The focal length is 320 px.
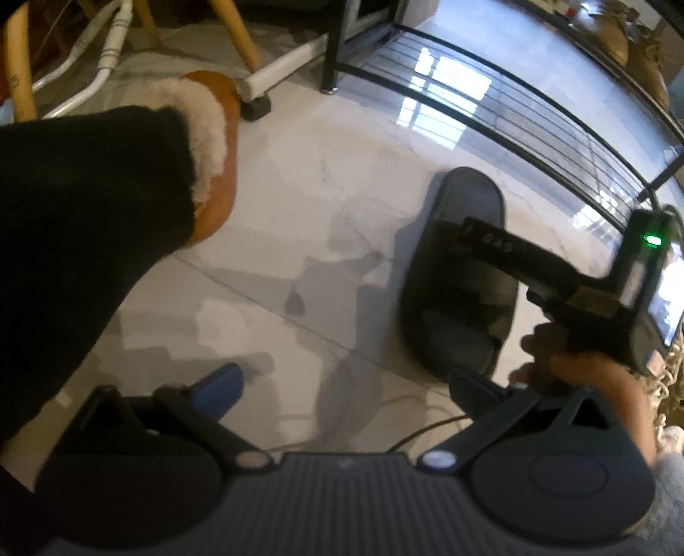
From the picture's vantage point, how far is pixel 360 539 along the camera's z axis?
1.52 inches

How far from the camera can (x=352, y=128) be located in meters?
0.404

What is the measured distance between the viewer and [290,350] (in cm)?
28.0

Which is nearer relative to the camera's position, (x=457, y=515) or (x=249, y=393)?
(x=457, y=515)

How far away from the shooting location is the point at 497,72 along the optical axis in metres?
0.584

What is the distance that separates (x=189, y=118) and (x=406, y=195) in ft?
0.859

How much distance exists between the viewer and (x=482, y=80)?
0.549 metres

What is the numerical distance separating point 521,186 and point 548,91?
0.570 metres

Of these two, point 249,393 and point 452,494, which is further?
point 249,393

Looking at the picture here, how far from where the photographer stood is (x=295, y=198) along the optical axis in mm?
343

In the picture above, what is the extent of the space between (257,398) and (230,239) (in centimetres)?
16.2

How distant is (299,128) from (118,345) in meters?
0.346

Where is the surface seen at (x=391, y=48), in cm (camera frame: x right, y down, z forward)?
(9.8, -51.7, 52.8)

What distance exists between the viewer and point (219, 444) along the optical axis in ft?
0.214

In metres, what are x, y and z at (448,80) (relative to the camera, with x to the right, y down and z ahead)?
(0.205, -0.421, 0.512)

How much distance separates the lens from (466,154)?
1.399ft

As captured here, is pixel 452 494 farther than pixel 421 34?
No

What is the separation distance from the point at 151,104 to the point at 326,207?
233mm

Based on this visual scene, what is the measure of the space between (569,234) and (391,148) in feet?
1.016

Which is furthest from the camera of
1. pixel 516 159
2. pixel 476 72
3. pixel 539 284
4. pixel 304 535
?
pixel 476 72

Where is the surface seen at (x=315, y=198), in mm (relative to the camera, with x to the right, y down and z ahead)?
(-34, -104, 348)

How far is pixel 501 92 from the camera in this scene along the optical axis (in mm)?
543

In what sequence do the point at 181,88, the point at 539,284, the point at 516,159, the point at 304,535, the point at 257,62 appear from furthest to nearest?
the point at 516,159, the point at 257,62, the point at 181,88, the point at 539,284, the point at 304,535
